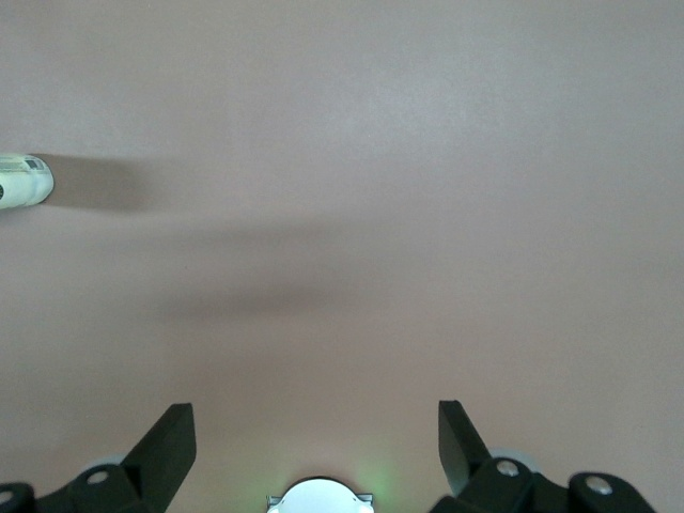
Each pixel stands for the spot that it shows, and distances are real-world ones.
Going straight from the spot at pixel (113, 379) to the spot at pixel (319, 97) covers 56 cm.
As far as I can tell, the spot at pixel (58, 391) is 68 cm from the camera.
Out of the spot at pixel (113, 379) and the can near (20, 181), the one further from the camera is the spot at pixel (113, 379).
